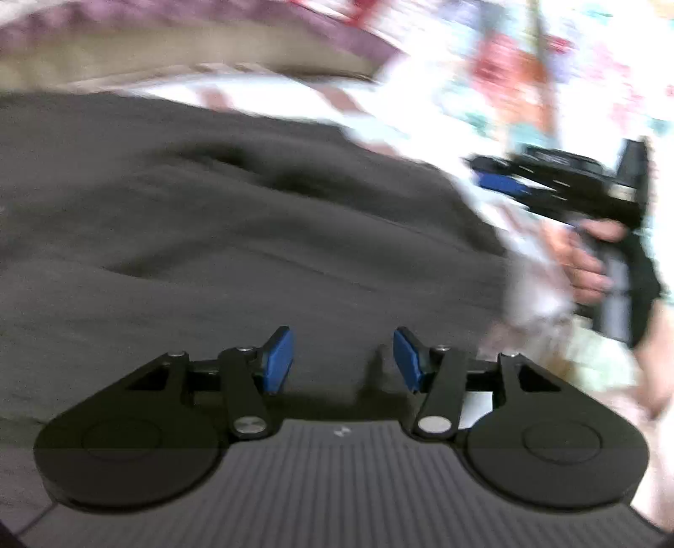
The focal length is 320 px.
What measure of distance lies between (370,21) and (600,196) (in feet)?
1.347

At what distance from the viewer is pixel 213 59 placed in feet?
1.129

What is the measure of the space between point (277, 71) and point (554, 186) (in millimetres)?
404

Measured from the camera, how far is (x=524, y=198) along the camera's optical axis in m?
0.287

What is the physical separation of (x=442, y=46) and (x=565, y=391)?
1.788 feet

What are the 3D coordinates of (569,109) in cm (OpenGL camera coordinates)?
(40.6, 26.9, -39.7)

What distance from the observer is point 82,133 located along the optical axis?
211mm

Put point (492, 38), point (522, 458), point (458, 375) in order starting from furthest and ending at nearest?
1. point (492, 38)
2. point (458, 375)
3. point (522, 458)

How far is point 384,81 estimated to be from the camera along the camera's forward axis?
1.529ft

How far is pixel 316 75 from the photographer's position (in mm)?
446

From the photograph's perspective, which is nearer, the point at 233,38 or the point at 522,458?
the point at 522,458

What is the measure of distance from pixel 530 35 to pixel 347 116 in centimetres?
41.9

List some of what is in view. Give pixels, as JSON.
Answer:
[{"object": "sweater", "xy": [236, 236]}]

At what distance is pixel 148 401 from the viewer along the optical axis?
62 millimetres

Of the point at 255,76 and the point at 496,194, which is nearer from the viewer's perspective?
the point at 255,76

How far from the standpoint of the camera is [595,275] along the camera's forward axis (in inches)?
8.41

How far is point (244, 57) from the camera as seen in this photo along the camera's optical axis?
36.6cm

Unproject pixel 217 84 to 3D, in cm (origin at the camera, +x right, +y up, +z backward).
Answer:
(-15.9, 23.2, -34.2)
